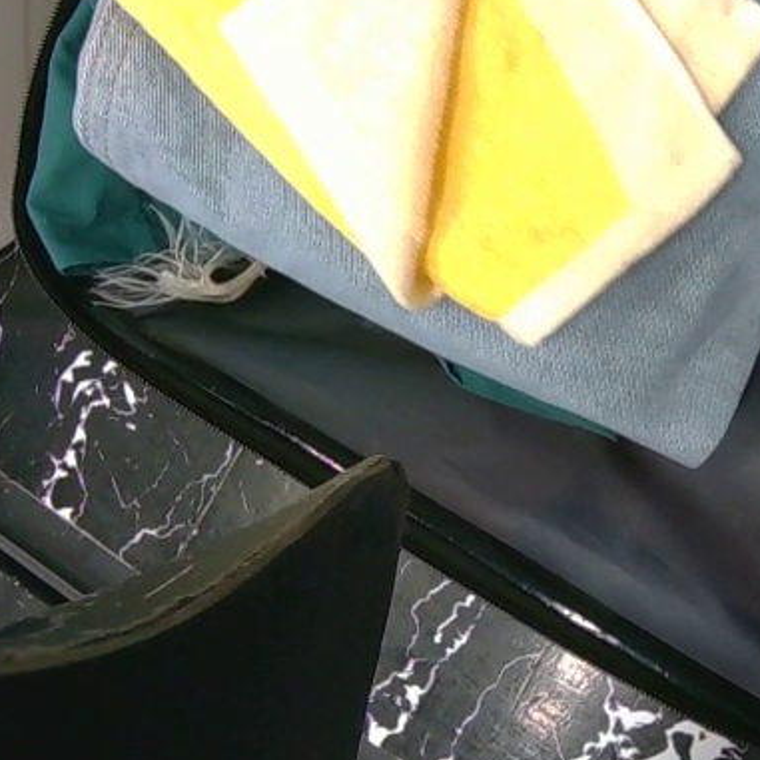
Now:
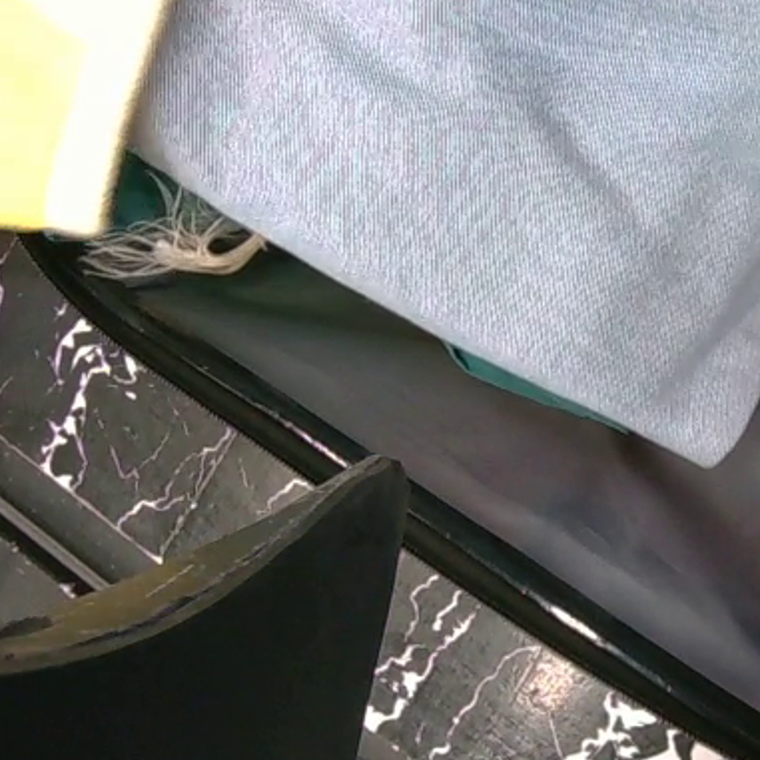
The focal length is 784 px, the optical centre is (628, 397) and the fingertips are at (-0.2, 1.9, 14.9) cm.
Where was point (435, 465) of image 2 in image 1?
[435, 475]
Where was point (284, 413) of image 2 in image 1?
[289, 429]
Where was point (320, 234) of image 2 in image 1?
[319, 258]
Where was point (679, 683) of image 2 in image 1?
[675, 669]
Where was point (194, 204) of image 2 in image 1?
[196, 235]
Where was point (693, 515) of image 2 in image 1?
[682, 514]
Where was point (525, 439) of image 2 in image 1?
[520, 449]
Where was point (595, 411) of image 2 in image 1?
[585, 418]
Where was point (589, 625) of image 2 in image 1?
[588, 617]
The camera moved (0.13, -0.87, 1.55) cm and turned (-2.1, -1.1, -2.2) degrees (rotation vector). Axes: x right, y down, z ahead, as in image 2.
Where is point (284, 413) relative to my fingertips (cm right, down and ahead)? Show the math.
Match in image 1: (289, 429)
Lens distortion: small
Corrected for the turn = (289, 429) rotated by (2.1, 1.1, 2.2) degrees = (306, 387)
Disparity in y = 387 - 413 = -26 px
Pixels from centre = 387 - 397 = -10 px
Depth = (focal length * move down - pixels from centre * move ahead) / disparity = (784 * (-0.87) - (-10) * 1.55) / (-26) = (-682.08 - (-15.5)) / (-26) = -666.58 / (-26) = 25.6 cm
Right of the camera = (x - centre x) * depth / focal length = (284 - 628) * 25.6 / 784 = -11.2 cm
Down from the camera = (y - centre y) * depth / focal length = (413 - 397) * 25.6 / 784 = 0.5 cm
Offset = (right, down, depth) - fingertips = (-11.2, 0.5, 25.6) - (-0.2, 1.9, 14.9) = (-11.0, -1.4, 10.7) cm
Between the fingers? no
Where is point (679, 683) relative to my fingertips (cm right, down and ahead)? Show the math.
Match in image 1: (675, 669)
Lens distortion: small
Corrected for the turn = (675, 669) rotated by (2.1, 1.1, 2.2) degrees = (680, 639)
Disparity in y = 639 - 683 = -44 px
Pixels from centre = 639 - 397 = 242 px
Depth = (focal length * move down - pixels from centre * move ahead) / disparity = (784 * (-0.87) - 242 * 1.55) / (-44) = (-682.08 - 375.1) / (-44) = -1057.18 / (-44) = 24.0 cm
Right of the camera = (x - centre x) * depth / focal length = (679 - 628) * 24.0 / 784 = 1.6 cm
Down from the camera = (y - centre y) * depth / focal length = (683 - 397) * 24.0 / 784 = 8.8 cm
Offset = (right, down, depth) - fingertips = (1.6, 8.8, 24.0) - (-0.2, 1.9, 14.9) = (1.8, 6.9, 9.1) cm
Between the fingers? no
